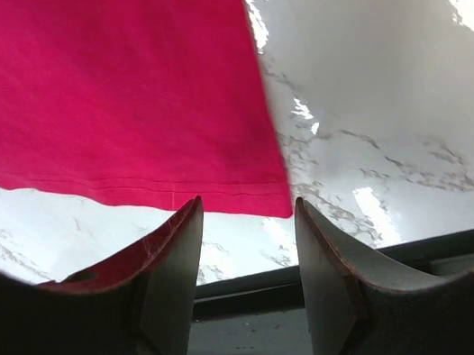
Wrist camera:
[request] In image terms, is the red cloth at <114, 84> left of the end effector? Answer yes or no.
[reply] yes
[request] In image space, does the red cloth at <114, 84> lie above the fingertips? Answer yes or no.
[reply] yes
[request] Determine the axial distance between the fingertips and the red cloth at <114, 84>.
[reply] around 4.5 cm
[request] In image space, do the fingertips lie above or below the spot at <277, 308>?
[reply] above
